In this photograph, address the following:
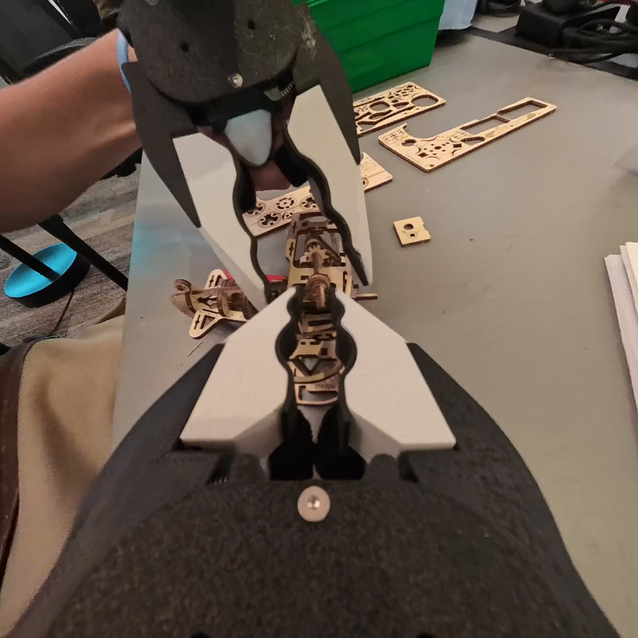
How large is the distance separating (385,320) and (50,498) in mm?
251

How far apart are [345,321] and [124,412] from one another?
7.18 inches

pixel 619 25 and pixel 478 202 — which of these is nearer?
pixel 478 202

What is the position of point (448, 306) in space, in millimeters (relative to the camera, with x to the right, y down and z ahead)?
(92, -9, 189)

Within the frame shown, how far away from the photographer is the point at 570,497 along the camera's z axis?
0.407 ft

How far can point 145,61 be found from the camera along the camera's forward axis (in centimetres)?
11.6

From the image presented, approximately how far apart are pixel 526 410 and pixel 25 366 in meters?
0.386

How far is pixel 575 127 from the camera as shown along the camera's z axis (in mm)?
269

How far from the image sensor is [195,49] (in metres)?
0.118

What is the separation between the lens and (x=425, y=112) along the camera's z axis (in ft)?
1.110

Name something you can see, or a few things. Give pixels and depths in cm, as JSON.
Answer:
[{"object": "axle", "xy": [316, 286], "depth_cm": 14.9}, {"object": "table", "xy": [483, 310], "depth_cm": 18.3}, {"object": "green bin", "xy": [379, 34], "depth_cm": 36.0}]

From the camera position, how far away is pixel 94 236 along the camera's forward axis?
1.557 m

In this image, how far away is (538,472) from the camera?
0.431 feet

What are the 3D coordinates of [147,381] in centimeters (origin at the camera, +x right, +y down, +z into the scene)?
(-12.9, 4.7, 20.1)

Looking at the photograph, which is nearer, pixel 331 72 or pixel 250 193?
pixel 331 72

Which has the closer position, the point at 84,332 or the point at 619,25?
the point at 84,332

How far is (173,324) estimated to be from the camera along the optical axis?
227mm

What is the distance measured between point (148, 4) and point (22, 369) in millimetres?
287
